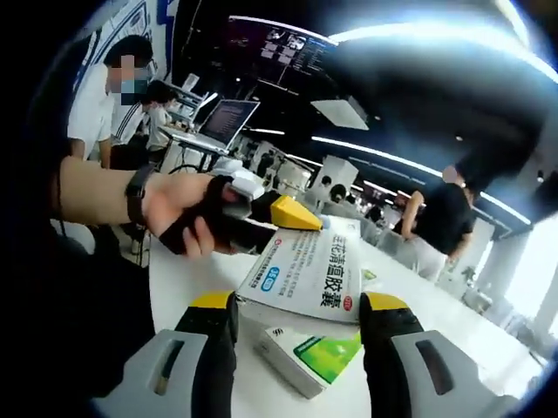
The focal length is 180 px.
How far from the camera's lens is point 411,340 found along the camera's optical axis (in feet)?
0.157

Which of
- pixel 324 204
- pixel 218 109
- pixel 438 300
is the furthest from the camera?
pixel 324 204

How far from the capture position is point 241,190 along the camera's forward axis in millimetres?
170

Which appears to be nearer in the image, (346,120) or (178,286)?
(178,286)

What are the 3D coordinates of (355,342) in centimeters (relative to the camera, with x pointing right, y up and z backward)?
(6.4, -14.6, -16.2)

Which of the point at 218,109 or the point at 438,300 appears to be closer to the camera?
the point at 438,300

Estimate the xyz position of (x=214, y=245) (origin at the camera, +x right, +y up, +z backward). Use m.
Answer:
(-0.092, -0.036, -0.189)

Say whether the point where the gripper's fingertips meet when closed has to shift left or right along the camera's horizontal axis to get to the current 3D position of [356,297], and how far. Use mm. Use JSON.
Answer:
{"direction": "right", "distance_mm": 26}

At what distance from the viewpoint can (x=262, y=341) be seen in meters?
0.140

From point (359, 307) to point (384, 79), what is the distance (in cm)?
296.5

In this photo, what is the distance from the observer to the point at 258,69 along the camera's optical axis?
675 mm

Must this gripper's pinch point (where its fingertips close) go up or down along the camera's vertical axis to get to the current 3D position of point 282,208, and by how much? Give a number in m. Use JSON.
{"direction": "up", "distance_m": 0.059}

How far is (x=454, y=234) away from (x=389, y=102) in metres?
2.399

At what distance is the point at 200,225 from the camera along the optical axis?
17.2 centimetres

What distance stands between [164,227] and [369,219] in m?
2.656

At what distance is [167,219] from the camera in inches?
6.48

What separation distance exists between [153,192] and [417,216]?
1505mm

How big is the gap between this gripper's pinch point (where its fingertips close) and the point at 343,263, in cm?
2.8

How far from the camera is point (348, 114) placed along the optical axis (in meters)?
3.088

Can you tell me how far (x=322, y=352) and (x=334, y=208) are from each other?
1.976m

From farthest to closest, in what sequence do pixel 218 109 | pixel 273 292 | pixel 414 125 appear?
pixel 414 125
pixel 218 109
pixel 273 292

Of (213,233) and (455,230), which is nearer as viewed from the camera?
(213,233)

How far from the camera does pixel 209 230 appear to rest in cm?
18.0

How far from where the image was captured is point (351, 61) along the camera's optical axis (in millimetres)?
1897

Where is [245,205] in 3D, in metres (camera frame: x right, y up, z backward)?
(-0.050, 0.007, -0.170)

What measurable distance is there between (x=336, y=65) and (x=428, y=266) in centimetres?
290.3

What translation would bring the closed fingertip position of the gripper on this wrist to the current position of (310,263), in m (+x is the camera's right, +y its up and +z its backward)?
(-0.002, 0.018, -0.002)
